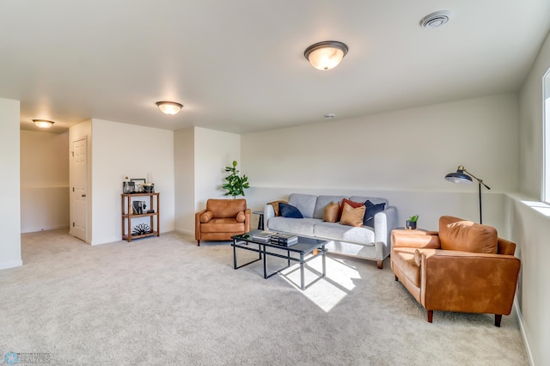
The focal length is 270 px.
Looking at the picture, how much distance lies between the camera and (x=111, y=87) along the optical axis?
327cm

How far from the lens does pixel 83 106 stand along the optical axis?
4117mm

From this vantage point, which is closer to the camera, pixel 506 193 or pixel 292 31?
pixel 292 31

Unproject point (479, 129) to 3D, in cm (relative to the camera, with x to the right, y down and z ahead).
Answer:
(299, -79, 391)

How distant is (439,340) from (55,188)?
835cm

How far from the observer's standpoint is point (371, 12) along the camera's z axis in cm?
183

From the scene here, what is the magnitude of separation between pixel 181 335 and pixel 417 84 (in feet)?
12.0

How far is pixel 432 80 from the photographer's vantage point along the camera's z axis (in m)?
3.13

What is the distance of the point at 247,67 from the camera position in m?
2.73

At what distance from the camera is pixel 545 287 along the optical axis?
1.62 metres

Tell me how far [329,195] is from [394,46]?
323cm

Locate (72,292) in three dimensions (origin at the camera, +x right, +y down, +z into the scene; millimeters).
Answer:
(-2243, 1214, 2953)

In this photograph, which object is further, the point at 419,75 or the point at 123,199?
the point at 123,199

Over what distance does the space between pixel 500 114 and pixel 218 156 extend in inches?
205

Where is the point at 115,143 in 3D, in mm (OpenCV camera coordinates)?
(-3190, -782, 5332)

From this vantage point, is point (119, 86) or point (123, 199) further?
point (123, 199)

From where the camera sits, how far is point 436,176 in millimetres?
4258

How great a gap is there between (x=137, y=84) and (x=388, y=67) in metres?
2.84

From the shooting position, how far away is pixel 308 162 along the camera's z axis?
572cm

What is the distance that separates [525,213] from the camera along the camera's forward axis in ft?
7.60

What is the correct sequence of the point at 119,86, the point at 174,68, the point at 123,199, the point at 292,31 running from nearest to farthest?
1. the point at 292,31
2. the point at 174,68
3. the point at 119,86
4. the point at 123,199

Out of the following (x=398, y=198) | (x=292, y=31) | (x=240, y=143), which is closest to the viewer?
(x=292, y=31)

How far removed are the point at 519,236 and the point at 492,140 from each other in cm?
186
